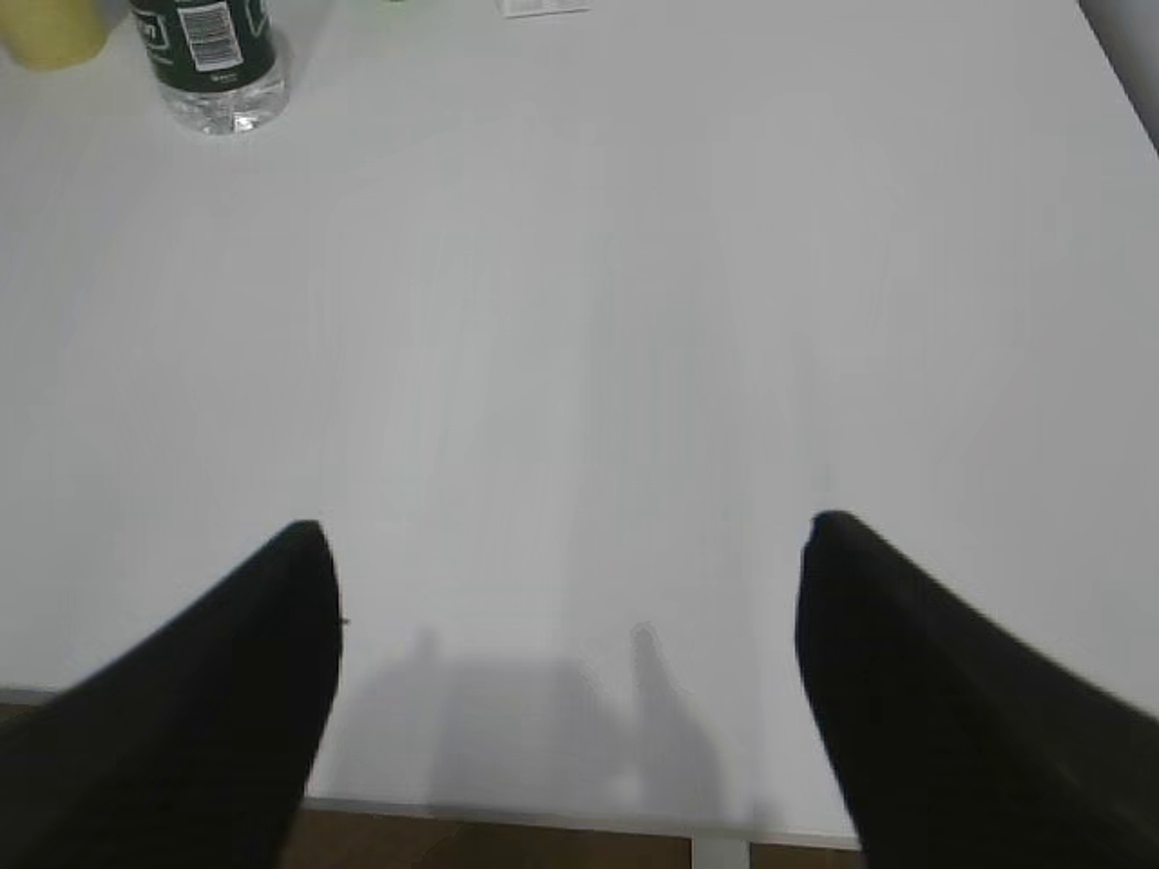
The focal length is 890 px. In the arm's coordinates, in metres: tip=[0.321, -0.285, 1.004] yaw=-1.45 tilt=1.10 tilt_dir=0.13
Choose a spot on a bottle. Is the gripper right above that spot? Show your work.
Bottle: pixel (212, 58)
Where the gripper would land: (580, 858)
Gap right in the image ≈ -0.154 m
Gap up in the image ≈ 0.309 m
Image right, in the arm's axes = (cos(yaw), sin(yaw)) = (cos(-1.45), sin(-1.45)) = (0.121, -0.993)
Image up, in the arm's axes = (-sin(yaw), cos(yaw)) = (0.993, 0.121)
Move = gap right × image right + gap up × image up = -0.154 × (0.121, -0.993) + 0.309 × (0.993, 0.121) = (0.288, 0.190) m
New position = tip + move = (0.321, -0.285) + (0.288, 0.190) = (0.609, -0.095) m
Distance to move = √(0.288² + 0.190²) = 0.345 m
Lined up (within 0.02 m)? 0.345 ≥ 0.02, so no
